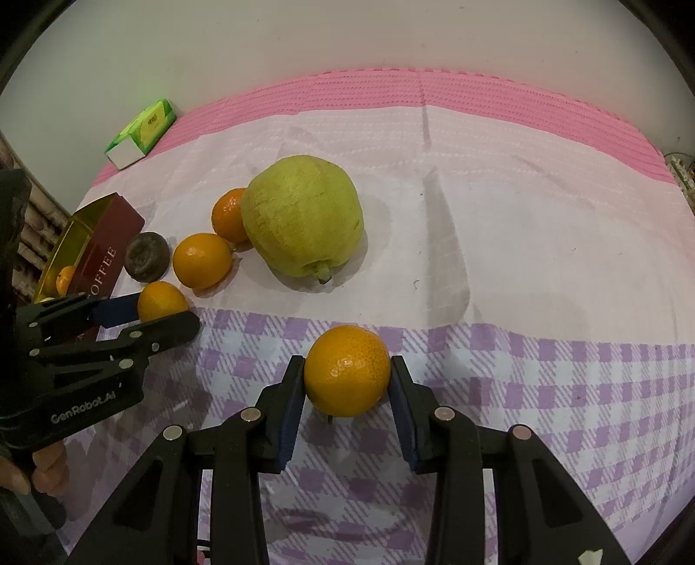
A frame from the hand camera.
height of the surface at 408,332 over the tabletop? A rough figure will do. about 0 cm
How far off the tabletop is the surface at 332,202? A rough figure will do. about 5 cm
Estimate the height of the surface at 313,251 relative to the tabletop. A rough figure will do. about 3 cm
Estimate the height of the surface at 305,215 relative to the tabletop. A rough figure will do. about 5 cm
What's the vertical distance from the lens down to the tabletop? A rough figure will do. about 13 cm
